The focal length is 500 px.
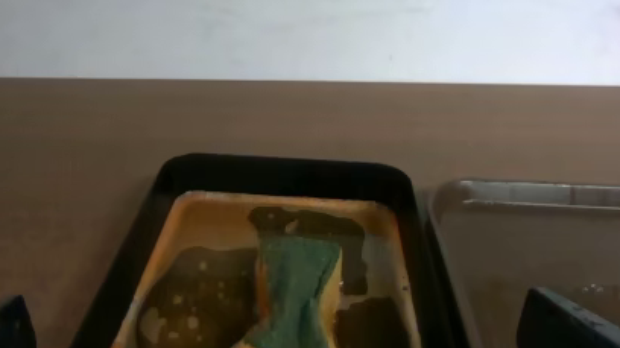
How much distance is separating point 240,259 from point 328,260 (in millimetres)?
66

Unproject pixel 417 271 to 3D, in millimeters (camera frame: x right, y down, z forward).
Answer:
(71, 65, 341)

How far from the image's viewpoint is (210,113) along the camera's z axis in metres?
0.527

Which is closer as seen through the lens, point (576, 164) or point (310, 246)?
point (310, 246)

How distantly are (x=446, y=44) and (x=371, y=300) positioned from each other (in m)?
0.399

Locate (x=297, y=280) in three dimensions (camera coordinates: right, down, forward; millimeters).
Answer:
(-8, 64, 303)

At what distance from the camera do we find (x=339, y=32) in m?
0.595

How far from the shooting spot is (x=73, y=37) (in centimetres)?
57.5

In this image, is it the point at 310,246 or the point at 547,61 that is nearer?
the point at 310,246

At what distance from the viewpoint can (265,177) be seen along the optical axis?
39.9cm

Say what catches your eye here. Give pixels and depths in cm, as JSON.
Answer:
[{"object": "black pan", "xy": [286, 181], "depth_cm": 40.0}]

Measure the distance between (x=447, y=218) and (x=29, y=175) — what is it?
1.164 feet

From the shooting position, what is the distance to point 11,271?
32.5 centimetres

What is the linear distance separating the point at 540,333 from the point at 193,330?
0.237 metres

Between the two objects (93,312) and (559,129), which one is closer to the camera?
(93,312)

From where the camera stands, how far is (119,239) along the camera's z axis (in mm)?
359

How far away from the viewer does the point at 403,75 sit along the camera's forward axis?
0.629 meters

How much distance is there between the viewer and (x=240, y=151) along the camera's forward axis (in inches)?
18.38
